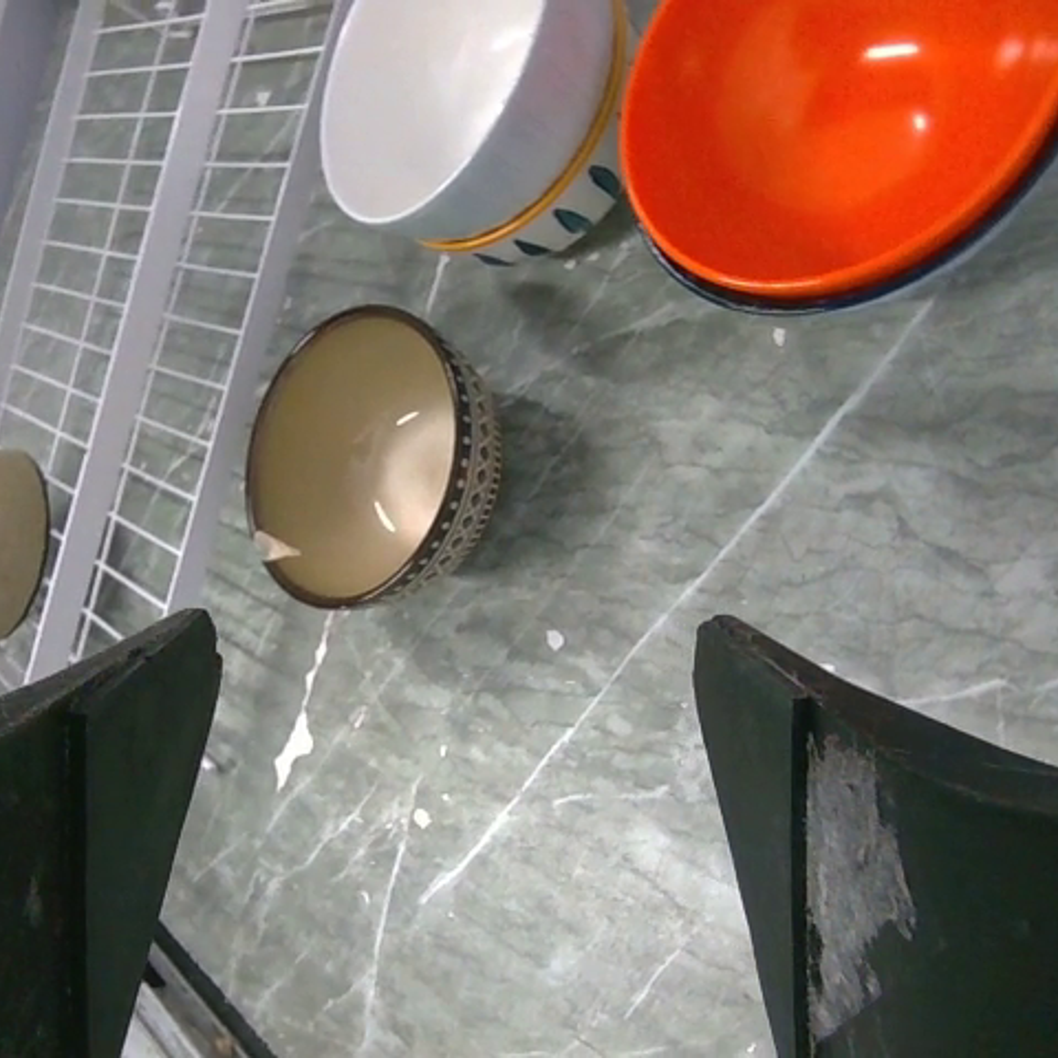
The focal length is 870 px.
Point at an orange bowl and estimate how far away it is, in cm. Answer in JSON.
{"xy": [816, 144], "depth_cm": 24.6}
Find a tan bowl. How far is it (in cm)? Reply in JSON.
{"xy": [375, 439], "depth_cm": 36.6}
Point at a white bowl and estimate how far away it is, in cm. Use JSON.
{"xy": [459, 109], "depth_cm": 28.5}
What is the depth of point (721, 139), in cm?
25.1
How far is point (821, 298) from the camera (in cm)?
21.5
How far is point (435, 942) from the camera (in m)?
0.335
